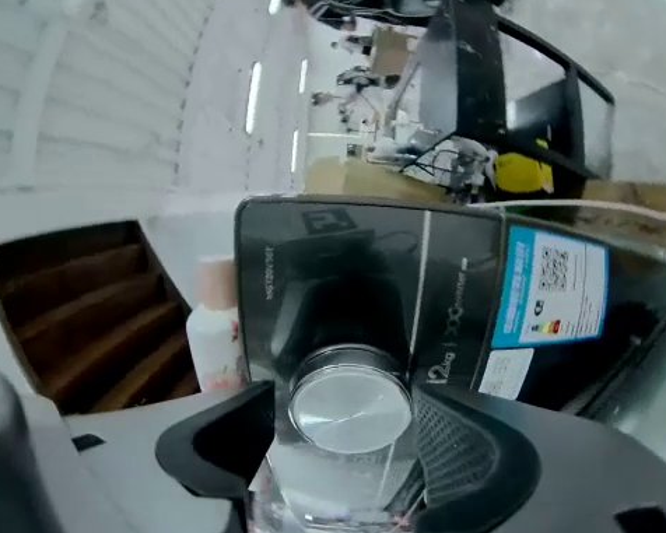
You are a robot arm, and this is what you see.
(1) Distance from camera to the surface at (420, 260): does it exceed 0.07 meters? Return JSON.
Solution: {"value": true}
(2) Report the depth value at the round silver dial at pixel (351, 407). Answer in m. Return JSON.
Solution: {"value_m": 0.084}
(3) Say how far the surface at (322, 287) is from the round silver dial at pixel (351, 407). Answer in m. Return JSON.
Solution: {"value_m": 0.058}
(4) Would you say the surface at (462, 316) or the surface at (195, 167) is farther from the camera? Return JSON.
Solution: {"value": "surface at (195, 167)"}
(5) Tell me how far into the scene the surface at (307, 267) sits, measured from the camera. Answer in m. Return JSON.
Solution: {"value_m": 0.099}
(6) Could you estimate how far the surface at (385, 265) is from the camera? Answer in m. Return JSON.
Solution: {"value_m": 0.095}
